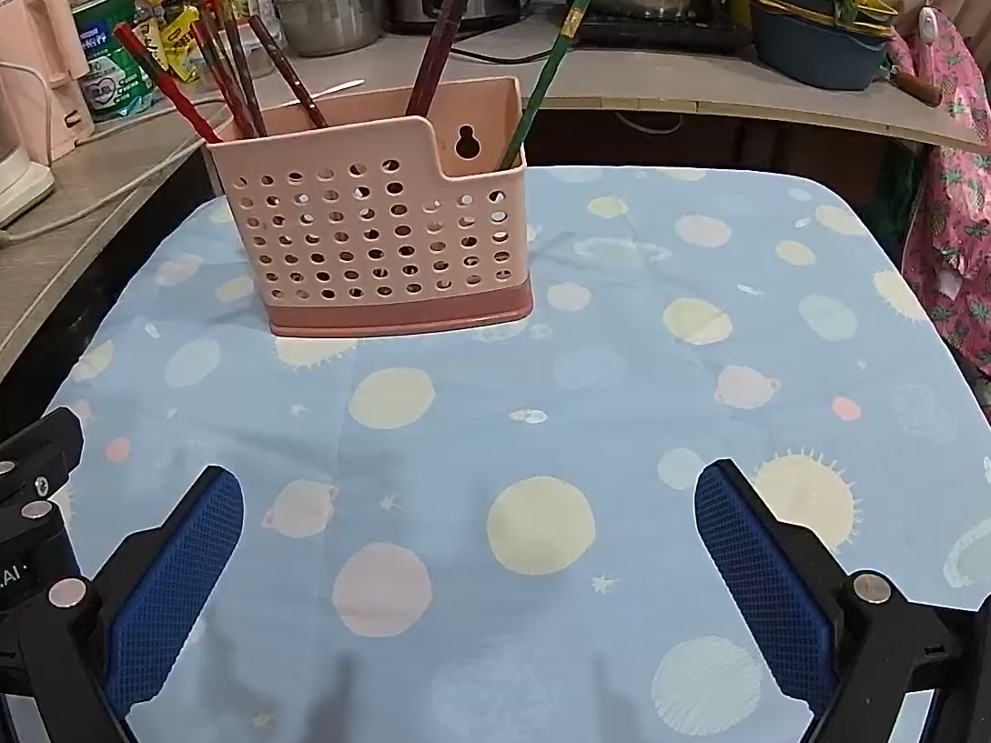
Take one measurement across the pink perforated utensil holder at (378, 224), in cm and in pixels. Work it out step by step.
Actual span ≈ 15.9 cm
Edge pixels: (360, 93), (387, 333)
Span in pixels = √((387 − 360)² + (333 − 93)²) = 242 px
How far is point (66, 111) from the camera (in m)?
0.57
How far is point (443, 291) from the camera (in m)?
0.36
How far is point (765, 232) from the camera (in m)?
0.42
